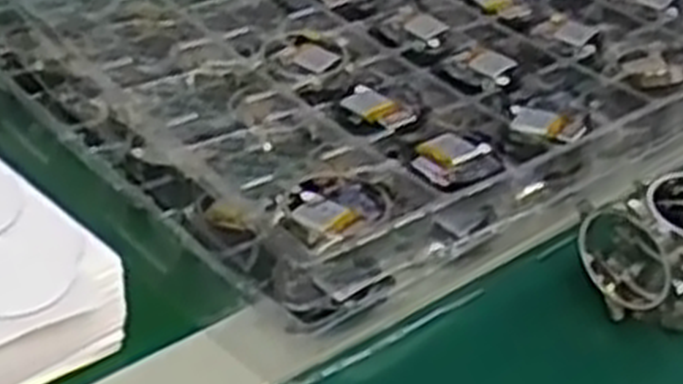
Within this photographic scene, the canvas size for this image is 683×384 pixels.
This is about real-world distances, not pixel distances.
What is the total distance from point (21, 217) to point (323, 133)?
15.5 cm

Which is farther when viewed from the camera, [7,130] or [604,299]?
[7,130]

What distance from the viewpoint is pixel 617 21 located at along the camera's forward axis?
64.9 centimetres

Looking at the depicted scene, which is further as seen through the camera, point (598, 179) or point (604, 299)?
point (598, 179)

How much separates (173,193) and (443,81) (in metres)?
0.17

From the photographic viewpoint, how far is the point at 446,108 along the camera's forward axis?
22.17 inches

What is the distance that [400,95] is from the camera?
0.57 m

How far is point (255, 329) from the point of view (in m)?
0.45

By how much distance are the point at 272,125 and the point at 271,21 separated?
0.308 ft

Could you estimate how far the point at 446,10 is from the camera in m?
0.65

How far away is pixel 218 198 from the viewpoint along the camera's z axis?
500 millimetres

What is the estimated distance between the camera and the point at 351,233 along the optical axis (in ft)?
1.55

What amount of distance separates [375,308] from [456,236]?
0.188 ft

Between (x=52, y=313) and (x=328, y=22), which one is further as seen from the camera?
(x=328, y=22)

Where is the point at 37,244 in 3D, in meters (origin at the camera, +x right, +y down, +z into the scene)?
(-0.117, 0.020, 0.438)

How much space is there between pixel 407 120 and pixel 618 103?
117 millimetres

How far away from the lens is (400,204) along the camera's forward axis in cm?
49.0

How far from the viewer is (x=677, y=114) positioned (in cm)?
57.7

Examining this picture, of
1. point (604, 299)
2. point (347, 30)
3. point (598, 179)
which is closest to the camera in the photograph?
point (604, 299)

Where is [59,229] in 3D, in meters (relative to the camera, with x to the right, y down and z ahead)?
(-0.111, 0.015, 0.449)

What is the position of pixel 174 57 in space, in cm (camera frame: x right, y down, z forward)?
(-8.6, -7.0, 59.1)

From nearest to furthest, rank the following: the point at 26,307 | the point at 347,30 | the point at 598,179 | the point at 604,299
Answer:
1. the point at 26,307
2. the point at 604,299
3. the point at 598,179
4. the point at 347,30

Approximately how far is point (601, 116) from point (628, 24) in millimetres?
86
